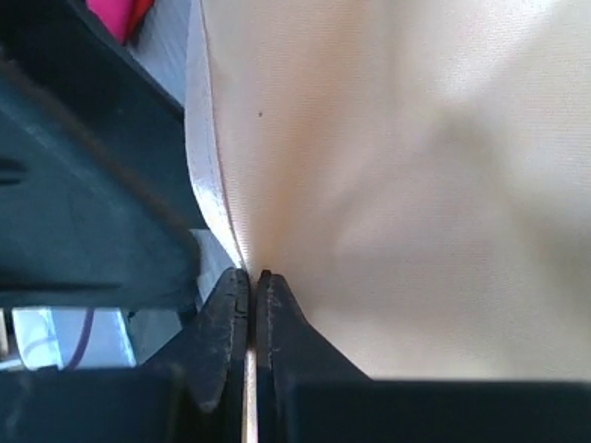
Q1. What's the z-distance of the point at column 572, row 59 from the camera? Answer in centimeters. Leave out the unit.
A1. 11.4

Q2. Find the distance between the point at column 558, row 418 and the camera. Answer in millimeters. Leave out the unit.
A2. 34

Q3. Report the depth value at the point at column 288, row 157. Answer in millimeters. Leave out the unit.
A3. 151

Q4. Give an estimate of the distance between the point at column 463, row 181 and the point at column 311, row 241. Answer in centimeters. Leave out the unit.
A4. 4.2

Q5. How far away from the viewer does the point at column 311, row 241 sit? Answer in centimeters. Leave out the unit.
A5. 15.7

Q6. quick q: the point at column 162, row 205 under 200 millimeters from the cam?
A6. Yes

